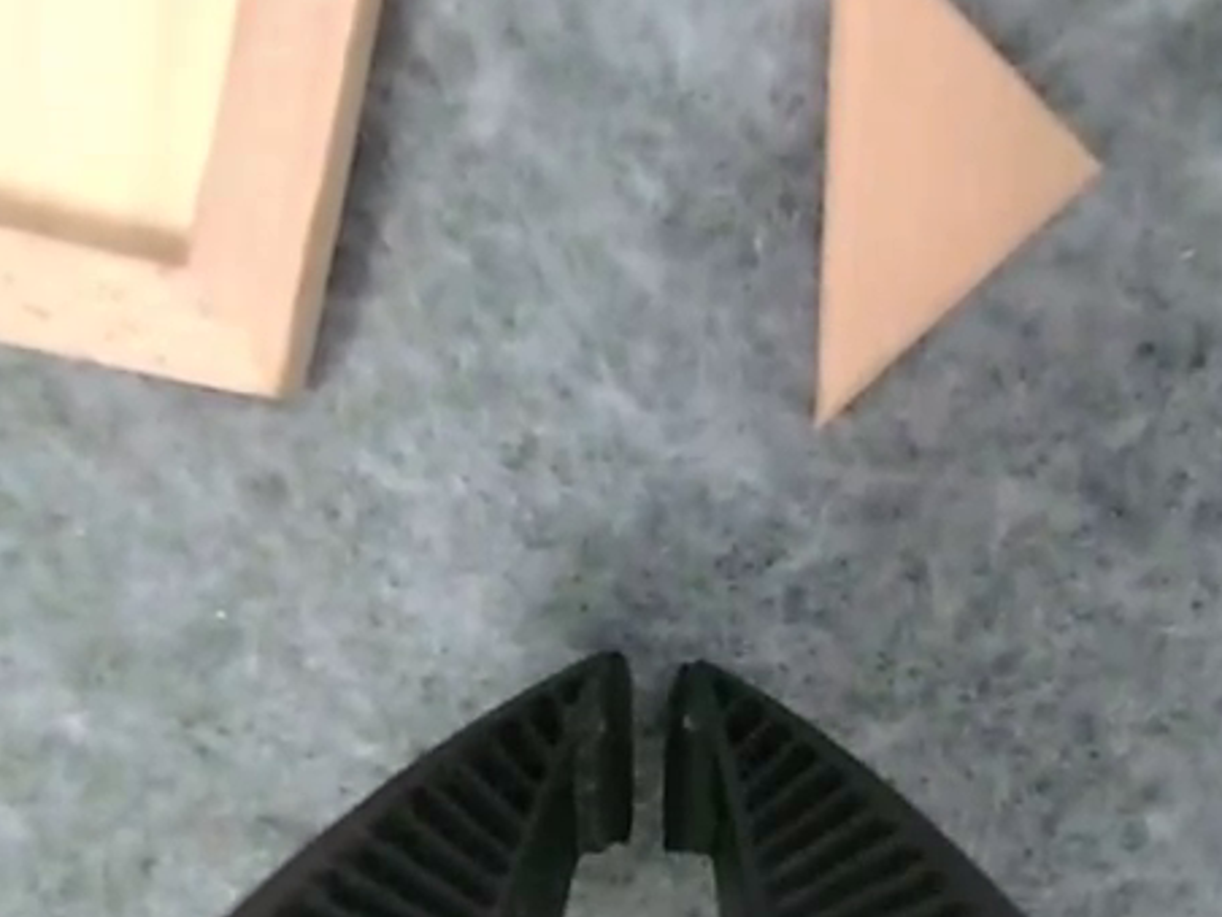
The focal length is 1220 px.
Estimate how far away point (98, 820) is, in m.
0.12
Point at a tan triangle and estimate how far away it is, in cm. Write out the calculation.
Pixel: (920, 152)
Edges: (827, 156), (1100, 168)
Span in the image = √((1100 − 827)² + (168 − 156)²) = 273 px
Actual span ≈ 2.5 cm
Distance = focal length × actual span ÷ span in the image = 1220 × 2.5 ÷ 273 = 11.2 cm
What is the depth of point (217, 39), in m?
0.11
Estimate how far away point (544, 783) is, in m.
0.10
